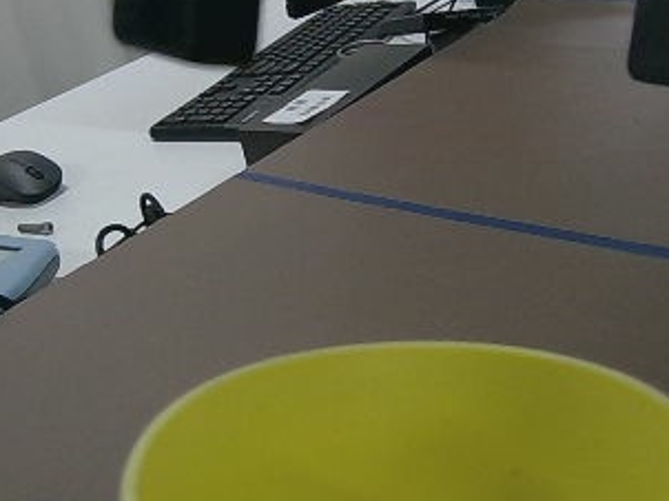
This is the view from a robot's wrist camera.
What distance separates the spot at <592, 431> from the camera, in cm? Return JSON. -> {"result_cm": 15.0}
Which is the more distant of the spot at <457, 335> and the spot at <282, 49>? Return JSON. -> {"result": "spot at <282, 49>"}
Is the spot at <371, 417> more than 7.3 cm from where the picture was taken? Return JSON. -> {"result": true}
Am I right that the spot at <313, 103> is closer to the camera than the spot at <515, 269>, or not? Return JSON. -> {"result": false}
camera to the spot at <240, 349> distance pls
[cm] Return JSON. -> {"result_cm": 52.6}
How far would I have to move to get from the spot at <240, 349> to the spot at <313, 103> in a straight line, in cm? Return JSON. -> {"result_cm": 45.8}
